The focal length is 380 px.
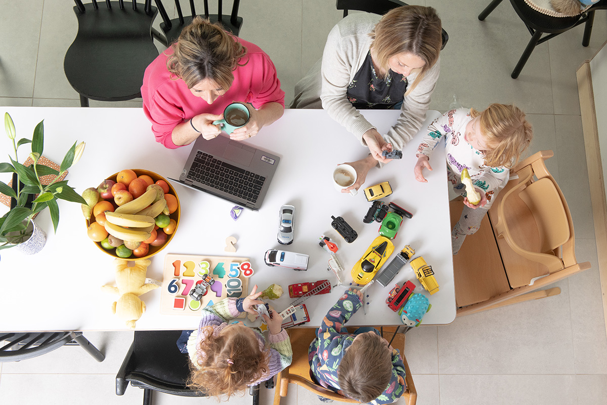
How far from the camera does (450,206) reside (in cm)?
188

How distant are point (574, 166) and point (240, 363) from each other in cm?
241

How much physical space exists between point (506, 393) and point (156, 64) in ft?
8.24

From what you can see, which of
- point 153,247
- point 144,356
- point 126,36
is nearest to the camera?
point 153,247

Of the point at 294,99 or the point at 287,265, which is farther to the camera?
the point at 294,99

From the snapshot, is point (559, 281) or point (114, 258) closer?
point (114, 258)

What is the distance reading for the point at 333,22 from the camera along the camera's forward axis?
2570 mm

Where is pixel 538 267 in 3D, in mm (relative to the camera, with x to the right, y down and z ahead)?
(1085, 300, 1729)

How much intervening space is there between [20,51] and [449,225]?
279 cm

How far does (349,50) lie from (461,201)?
996 mm

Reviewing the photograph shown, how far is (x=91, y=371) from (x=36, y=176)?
1.46 meters

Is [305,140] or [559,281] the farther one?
[559,281]

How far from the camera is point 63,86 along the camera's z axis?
240 cm

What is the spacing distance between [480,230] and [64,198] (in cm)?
173

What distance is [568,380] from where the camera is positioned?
7.25 ft

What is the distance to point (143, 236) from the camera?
1264 mm

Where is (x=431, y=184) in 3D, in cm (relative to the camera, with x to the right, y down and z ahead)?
(52, -7, 151)

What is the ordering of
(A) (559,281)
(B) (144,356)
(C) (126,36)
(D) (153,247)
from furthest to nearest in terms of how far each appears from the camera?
(A) (559,281) → (C) (126,36) → (B) (144,356) → (D) (153,247)

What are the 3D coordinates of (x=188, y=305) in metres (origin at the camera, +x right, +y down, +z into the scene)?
(-0.42, 0.38, 1.38)

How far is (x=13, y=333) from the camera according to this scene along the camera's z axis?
1.53 m

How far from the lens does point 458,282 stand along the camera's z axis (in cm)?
176

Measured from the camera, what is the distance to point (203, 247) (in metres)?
1.43

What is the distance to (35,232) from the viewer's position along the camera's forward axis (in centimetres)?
132
